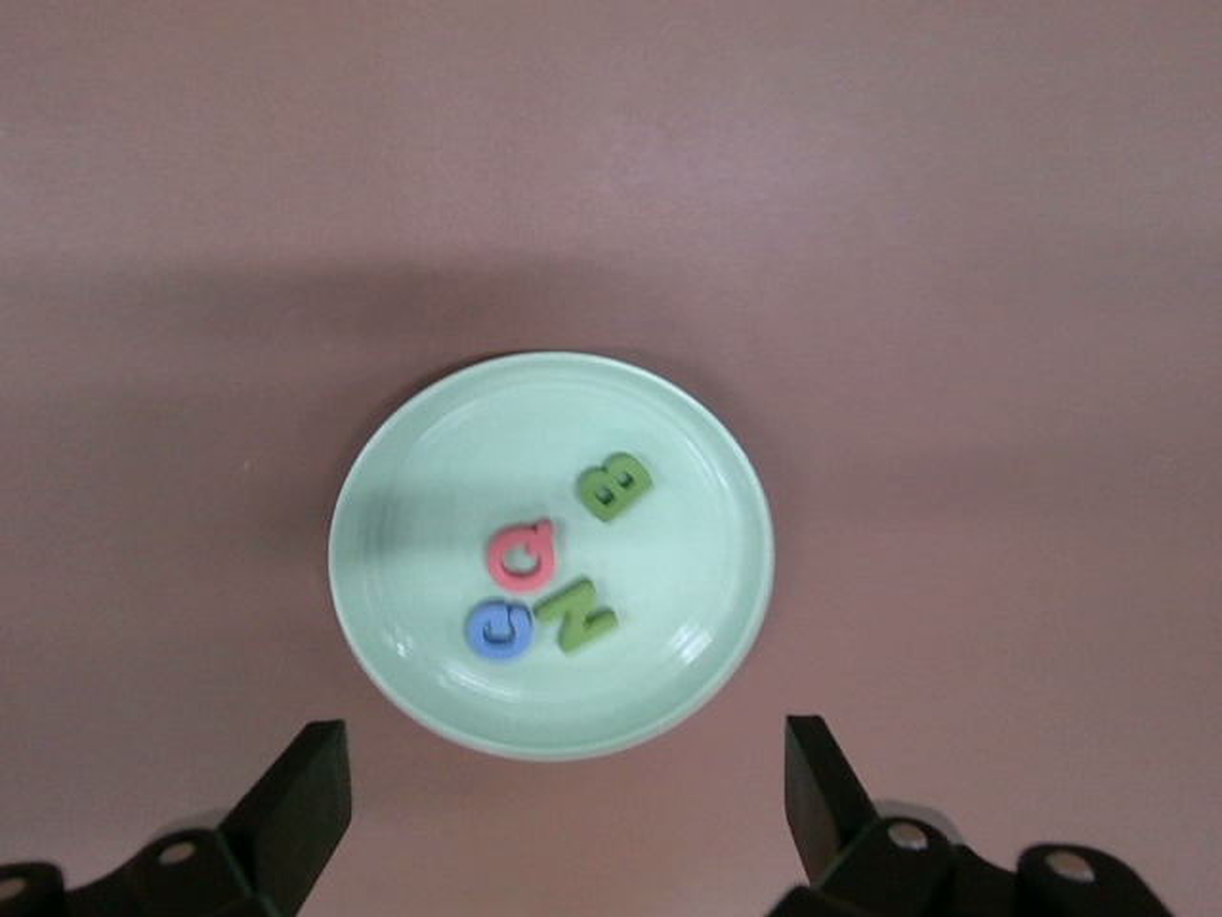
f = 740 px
Q: Depth of the mint green plate from the viewer? Use centimeters. Digits only.
A: 33.3
Q: I'm curious how wide the mint green plate is. Use centimeters. Digits only.
A: 19.5
